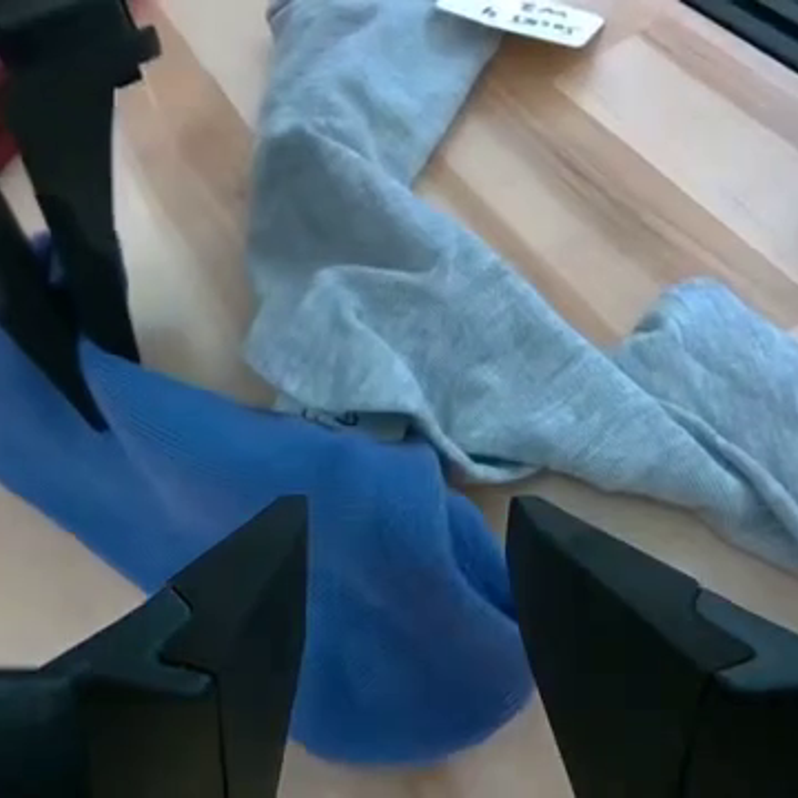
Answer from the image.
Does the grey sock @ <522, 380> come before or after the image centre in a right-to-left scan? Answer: before
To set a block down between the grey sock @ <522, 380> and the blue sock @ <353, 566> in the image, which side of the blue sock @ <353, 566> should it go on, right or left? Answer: right
